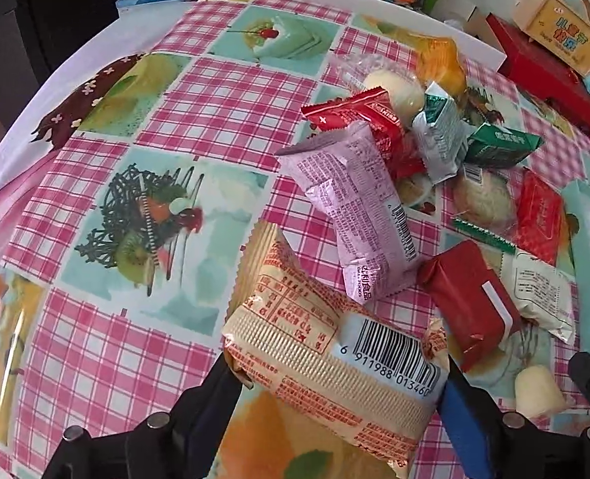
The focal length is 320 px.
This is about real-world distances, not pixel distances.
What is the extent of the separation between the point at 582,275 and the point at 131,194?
1.278 feet

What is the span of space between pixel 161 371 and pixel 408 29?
18.82 inches

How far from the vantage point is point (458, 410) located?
0.236 ft

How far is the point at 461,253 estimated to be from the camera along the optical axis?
17.8 centimetres

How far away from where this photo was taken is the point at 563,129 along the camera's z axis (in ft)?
1.051

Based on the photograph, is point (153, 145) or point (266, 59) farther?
point (266, 59)

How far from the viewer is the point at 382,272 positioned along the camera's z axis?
16.0 centimetres

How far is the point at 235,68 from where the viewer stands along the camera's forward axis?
27.0 cm

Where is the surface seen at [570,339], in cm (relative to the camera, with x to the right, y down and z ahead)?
(21.5, 7.2, 16.6)

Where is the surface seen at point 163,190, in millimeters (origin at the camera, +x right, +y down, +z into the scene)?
(-92, -36, 205)

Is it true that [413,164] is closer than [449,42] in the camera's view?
Yes

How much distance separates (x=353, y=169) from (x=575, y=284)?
0.835 ft

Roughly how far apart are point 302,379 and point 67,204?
0.216 meters

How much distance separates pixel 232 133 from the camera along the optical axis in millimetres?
231

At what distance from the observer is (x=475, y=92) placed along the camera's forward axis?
30.8 centimetres

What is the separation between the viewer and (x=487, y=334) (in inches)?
6.10

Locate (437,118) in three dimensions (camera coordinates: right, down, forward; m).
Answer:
(0.099, -0.090, 0.198)

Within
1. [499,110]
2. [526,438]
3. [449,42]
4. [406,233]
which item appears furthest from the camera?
[499,110]

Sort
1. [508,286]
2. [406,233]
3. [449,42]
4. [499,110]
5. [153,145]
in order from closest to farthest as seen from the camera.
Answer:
1. [406,233]
2. [508,286]
3. [153,145]
4. [449,42]
5. [499,110]

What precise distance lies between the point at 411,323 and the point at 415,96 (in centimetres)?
17.7

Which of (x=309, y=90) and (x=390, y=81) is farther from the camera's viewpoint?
(x=309, y=90)

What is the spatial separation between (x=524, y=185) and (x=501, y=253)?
94 millimetres

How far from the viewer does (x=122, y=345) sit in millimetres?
155
